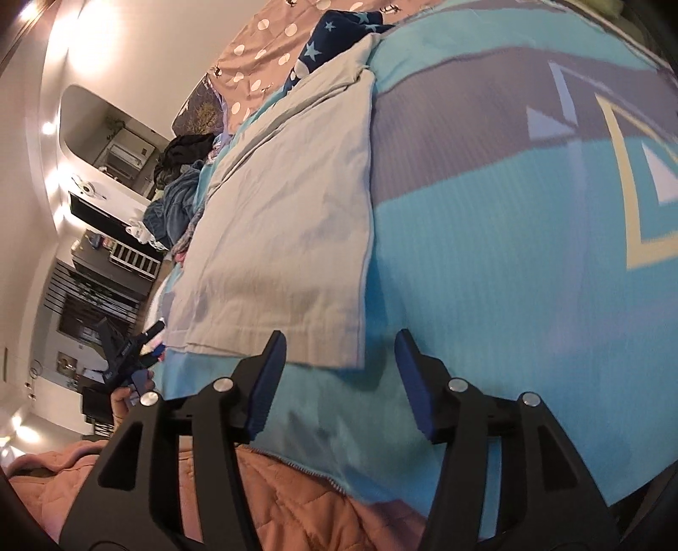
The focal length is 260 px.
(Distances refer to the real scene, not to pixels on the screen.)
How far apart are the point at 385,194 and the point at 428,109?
0.09 meters

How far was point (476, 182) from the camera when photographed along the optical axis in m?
0.12

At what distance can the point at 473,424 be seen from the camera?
0.178 ft

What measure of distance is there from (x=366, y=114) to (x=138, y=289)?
447.2 centimetres

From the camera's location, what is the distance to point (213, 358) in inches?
8.71

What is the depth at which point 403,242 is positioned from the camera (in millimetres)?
133

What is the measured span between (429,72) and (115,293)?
496.6 cm

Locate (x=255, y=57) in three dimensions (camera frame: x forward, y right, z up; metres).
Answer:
(0.895, -0.391, 1.033)

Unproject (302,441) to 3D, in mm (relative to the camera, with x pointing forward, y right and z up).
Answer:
(135, -21, -105)

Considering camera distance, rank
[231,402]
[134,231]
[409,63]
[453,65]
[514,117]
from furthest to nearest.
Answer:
[134,231]
[409,63]
[453,65]
[514,117]
[231,402]

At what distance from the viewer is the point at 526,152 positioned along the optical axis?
3.91 inches

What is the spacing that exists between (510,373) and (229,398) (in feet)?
0.33

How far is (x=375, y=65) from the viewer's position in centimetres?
26.6

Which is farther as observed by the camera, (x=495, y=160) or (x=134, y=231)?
(x=134, y=231)

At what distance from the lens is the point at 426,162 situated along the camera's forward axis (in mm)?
144

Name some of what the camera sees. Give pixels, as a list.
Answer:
- orange quilt (296, 509)

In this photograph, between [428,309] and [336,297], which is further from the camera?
[336,297]

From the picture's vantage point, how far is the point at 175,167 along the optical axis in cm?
119.5
